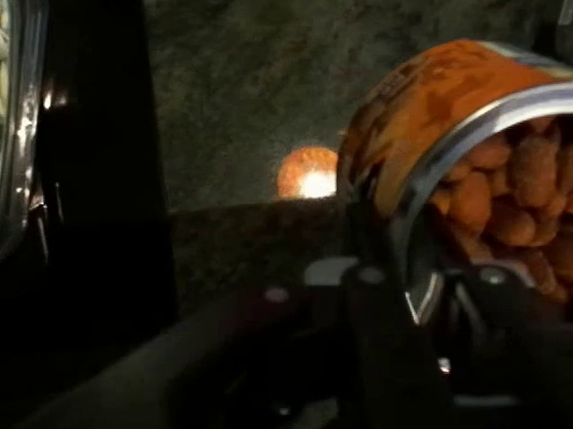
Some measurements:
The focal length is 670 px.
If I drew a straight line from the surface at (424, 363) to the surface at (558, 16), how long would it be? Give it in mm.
around 323 millimeters
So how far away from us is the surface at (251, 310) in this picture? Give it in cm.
around 11.6 centimeters
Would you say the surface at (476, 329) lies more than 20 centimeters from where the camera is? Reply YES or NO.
NO
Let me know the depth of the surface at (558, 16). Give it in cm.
around 36.4 centimeters
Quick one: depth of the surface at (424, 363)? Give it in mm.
around 97 millimeters
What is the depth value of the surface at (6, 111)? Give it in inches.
around 10.5 inches
